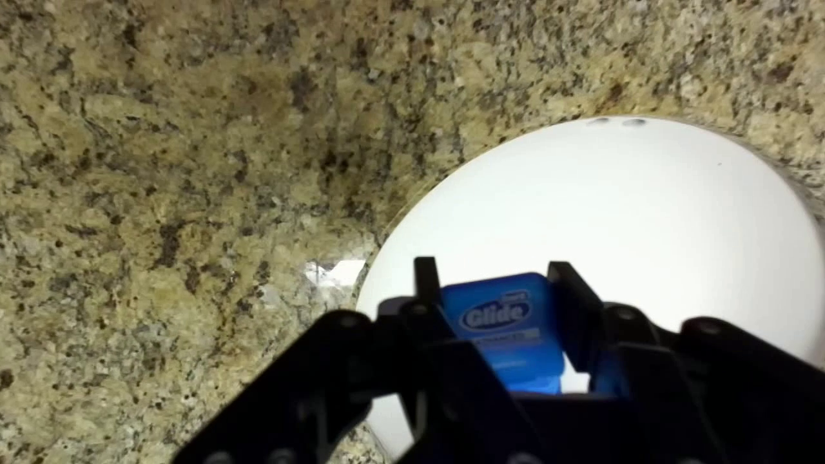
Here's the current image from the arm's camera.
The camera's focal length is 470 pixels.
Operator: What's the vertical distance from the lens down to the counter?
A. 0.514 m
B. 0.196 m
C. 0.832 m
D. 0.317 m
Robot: D.
